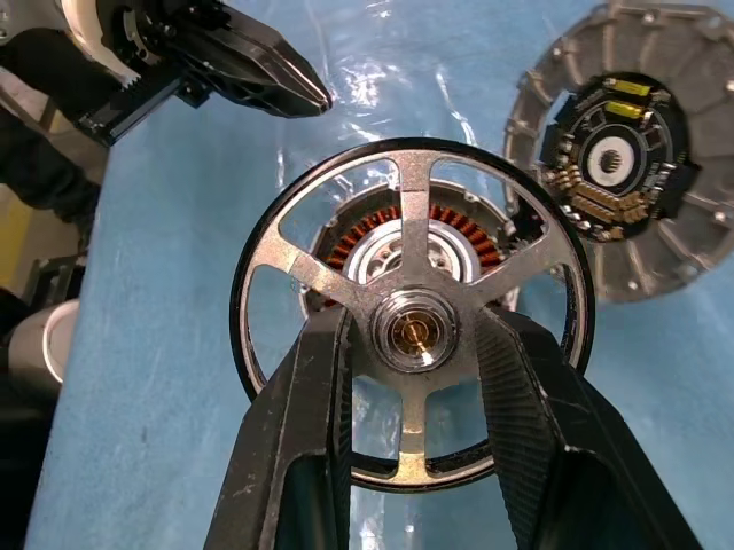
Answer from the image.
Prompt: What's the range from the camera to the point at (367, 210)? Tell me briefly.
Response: Around 153 mm.

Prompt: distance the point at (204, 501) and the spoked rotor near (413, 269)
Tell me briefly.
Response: approx 162 mm

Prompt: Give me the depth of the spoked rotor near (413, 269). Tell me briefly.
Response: It's roughly 96 mm from the lens.

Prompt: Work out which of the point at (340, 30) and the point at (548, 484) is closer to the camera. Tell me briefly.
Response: Pretty sure it's the point at (548, 484).

